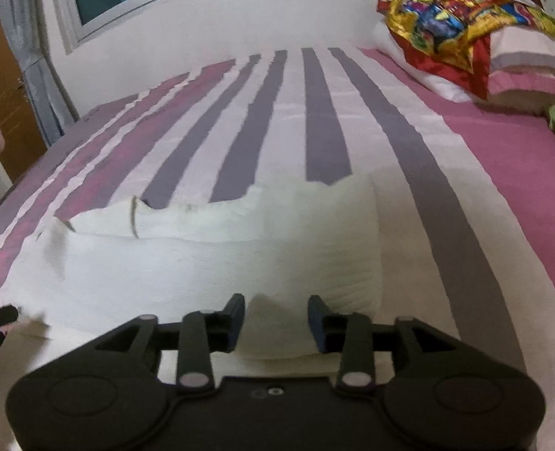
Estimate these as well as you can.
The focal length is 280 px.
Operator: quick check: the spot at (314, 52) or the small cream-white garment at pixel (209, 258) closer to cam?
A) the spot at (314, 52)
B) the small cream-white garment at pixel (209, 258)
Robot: B
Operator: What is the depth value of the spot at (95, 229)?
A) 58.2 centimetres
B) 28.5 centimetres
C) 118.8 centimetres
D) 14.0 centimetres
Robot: B
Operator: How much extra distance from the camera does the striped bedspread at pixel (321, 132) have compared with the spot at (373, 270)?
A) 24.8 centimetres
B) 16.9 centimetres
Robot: B
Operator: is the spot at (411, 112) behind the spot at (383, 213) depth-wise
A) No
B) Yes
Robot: B
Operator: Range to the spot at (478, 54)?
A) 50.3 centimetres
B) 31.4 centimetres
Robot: B
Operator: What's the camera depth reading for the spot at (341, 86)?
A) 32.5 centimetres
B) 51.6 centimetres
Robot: B
